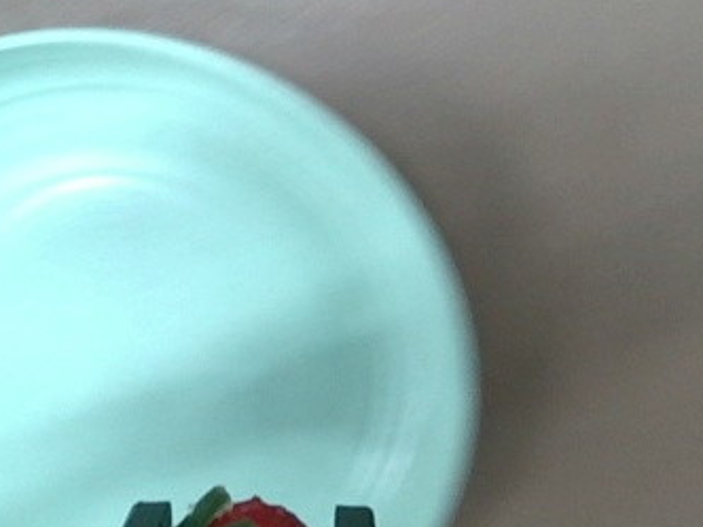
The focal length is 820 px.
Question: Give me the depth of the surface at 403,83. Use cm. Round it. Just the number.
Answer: 22

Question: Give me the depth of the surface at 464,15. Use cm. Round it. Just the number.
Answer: 22

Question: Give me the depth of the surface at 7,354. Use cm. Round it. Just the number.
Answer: 23

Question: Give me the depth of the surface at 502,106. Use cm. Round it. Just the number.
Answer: 23

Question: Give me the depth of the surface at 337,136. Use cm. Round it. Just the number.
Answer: 21

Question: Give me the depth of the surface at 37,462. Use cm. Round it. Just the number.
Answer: 24

